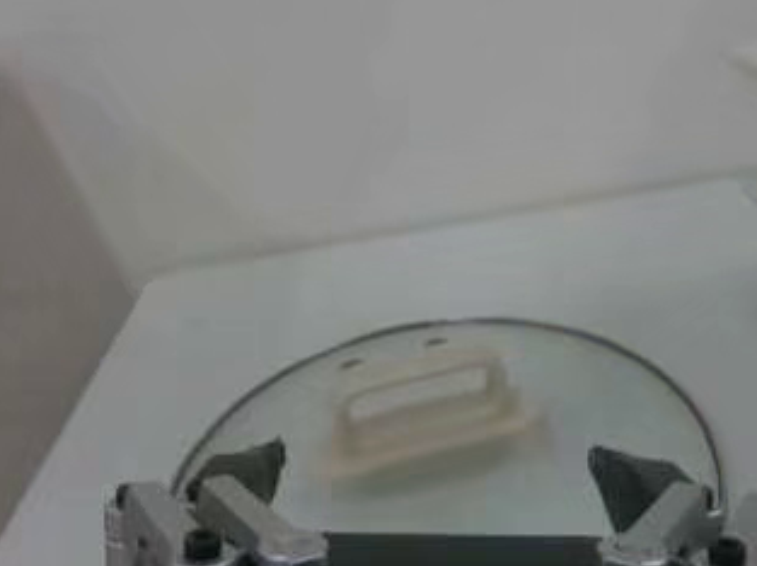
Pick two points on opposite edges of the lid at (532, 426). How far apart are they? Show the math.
Physical span ≈ 27.5 cm
Endpoints: (214, 426), (705, 426)
Span in pixels = 705 − 214 = 491 px
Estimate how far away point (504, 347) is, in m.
0.495
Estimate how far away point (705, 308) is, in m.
0.498
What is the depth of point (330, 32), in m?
0.603
